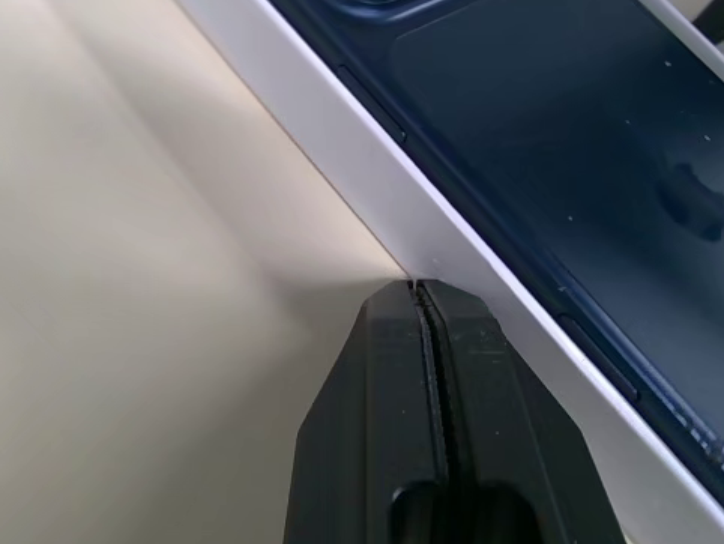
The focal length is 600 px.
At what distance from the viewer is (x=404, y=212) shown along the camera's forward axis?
0.096m

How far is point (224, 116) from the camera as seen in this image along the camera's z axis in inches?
4.36

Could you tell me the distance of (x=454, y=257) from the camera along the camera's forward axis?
0.303ft

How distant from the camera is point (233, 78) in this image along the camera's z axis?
0.377 feet

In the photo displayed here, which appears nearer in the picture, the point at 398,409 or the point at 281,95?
the point at 398,409

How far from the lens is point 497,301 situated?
0.089 meters

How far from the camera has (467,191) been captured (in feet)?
0.302

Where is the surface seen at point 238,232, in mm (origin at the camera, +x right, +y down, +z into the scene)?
(-21, -7, 102)

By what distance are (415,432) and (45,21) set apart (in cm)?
10.2

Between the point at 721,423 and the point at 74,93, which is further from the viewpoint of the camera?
the point at 74,93

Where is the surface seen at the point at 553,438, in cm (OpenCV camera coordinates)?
(2.0, 1.7, 6.2)

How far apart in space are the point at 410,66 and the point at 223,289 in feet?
0.159

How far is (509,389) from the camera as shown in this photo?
0.067m

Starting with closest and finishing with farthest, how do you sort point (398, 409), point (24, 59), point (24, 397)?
point (398, 409) < point (24, 397) < point (24, 59)

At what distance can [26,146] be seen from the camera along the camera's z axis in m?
0.097

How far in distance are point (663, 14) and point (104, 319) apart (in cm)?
12.7

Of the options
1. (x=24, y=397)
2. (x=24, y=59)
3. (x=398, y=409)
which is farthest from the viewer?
(x=24, y=59)

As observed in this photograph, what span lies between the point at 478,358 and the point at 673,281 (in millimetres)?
43

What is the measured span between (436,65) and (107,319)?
0.221 feet

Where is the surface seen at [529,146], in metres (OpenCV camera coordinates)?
(0.028, -0.021, 0.097)

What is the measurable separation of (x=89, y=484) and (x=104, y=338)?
0.067 feet

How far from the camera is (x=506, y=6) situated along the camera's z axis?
0.111 metres

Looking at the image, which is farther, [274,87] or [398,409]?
[274,87]
